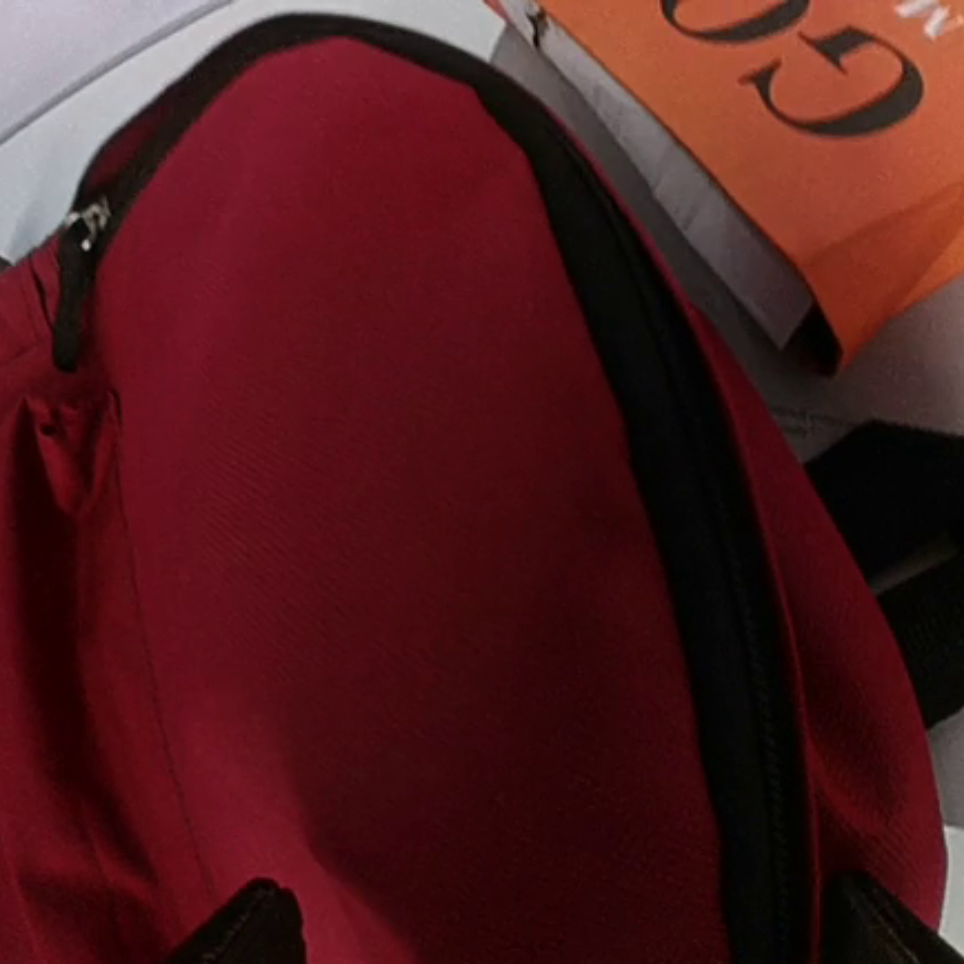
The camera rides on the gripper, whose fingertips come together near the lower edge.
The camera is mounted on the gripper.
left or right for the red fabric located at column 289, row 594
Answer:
Left.
